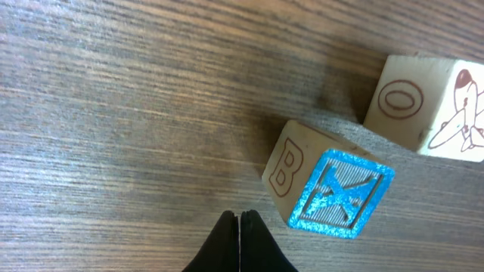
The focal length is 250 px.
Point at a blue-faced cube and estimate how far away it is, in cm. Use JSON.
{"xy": [327, 180], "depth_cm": 7.9}
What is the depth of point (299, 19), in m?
0.087
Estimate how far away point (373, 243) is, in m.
0.134
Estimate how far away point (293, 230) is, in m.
0.120
